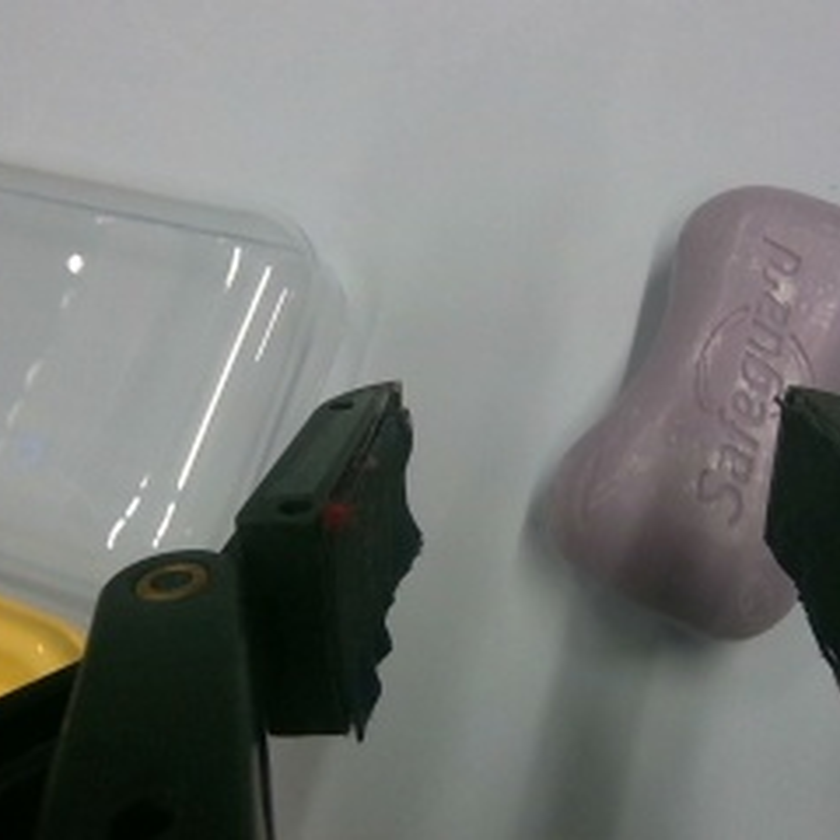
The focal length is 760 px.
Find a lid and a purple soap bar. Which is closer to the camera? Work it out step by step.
Lid: at (61, 337), depth: about 19.7 cm
Purple soap bar: at (796, 295), depth: about 14.6 cm
Depths: 14.6 < 19.7
Closer to the camera: purple soap bar
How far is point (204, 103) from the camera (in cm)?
21.6
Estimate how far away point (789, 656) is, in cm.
15.6
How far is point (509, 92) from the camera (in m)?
0.21
